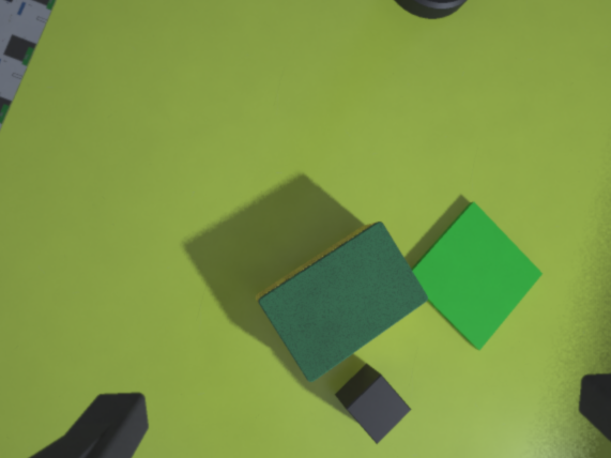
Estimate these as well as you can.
camera range to the point at 17,363 - 32.1 centimeters
measured distance the block at 372,402 to the sponge at 341,299 - 8.3 centimeters
the sponge at 341,299 camera depth - 32.6 centimeters
the tile at 475,275 depth from viewpoint - 38.1 centimeters
straight-line distance the point at 345,144 to the tile at 475,275 - 16.3 centimeters
the block at 372,402 distance from lens - 32.6 centimeters
